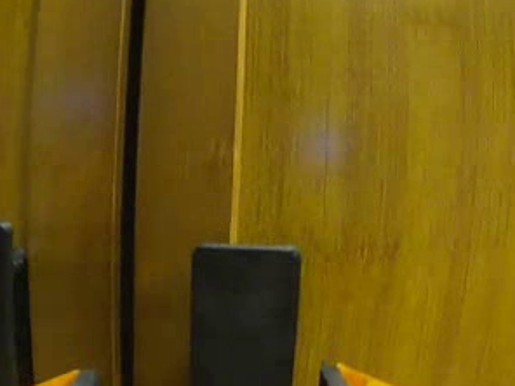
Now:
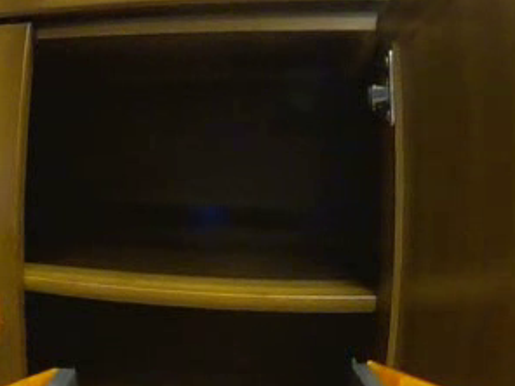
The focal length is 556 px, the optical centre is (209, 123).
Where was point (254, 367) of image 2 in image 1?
hidden
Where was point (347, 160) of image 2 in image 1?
hidden
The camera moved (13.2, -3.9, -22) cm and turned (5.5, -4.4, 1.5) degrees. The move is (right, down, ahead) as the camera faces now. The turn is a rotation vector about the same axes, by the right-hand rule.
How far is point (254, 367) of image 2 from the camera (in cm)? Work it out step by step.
In image 1: hidden, so can't triangulate
Estimated depth ≈ 72.9 cm
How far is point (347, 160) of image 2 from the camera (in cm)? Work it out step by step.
In image 1: hidden, so can't triangulate
Estimated depth ≈ 77.2 cm
